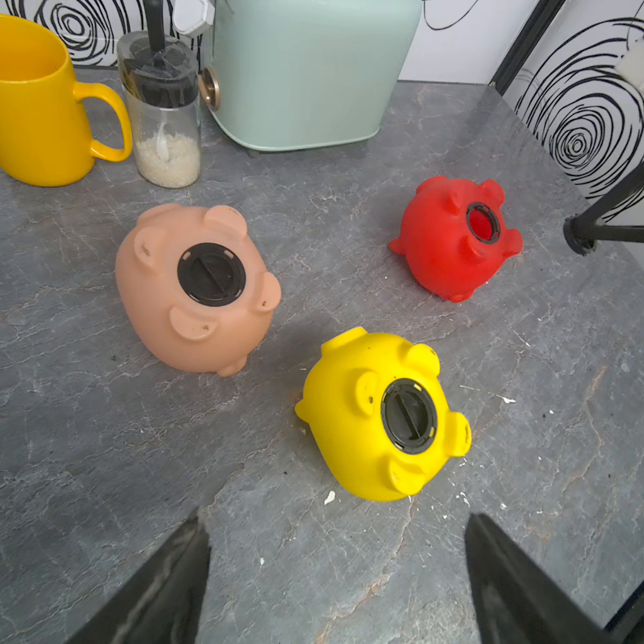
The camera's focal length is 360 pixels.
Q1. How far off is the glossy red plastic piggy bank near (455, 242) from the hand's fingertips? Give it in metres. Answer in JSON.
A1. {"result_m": 0.306}

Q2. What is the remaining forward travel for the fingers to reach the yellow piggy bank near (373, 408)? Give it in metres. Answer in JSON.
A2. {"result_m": 0.115}

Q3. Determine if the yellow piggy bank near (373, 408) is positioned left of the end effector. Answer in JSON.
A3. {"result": false}

